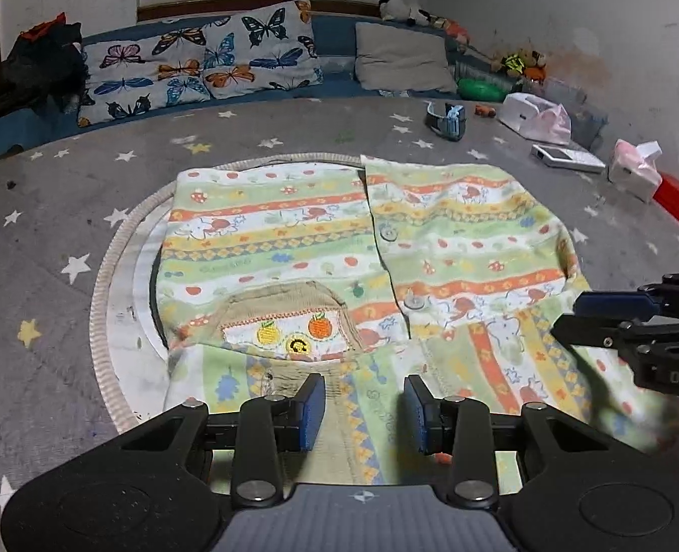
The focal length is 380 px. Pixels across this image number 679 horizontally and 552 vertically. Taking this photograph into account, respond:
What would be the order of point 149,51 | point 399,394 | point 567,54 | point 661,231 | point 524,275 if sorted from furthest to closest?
1. point 567,54
2. point 149,51
3. point 661,231
4. point 524,275
5. point 399,394

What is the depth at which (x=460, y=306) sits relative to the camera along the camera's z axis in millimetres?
226

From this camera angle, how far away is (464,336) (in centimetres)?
18.6

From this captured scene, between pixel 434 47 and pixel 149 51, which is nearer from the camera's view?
pixel 149 51

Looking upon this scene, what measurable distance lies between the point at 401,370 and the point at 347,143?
297 millimetres

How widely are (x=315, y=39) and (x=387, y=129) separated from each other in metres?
1.664

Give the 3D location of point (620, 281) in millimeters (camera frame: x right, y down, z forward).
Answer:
(257, 2, 274)

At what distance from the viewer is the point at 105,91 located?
1.240 meters

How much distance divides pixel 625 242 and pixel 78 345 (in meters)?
0.505

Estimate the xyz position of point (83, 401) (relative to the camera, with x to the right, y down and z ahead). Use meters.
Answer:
(-0.133, 0.061, 0.151)

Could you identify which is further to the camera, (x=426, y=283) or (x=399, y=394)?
(x=426, y=283)

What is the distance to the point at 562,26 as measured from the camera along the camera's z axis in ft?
4.860

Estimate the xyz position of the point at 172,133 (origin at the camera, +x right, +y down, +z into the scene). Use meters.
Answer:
(-0.196, -0.166, 0.384)

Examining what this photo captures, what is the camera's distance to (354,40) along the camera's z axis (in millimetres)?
1797

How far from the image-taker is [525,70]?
172.1 centimetres

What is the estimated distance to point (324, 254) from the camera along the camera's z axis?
0.814ft

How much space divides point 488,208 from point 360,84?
180.9cm

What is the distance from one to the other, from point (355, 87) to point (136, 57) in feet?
3.605

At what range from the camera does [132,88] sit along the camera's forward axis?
50.46 inches

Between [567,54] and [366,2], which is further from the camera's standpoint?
[366,2]

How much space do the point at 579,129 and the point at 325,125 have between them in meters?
1.646

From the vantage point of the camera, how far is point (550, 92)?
1.490 m

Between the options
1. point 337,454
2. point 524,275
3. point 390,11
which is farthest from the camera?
point 390,11
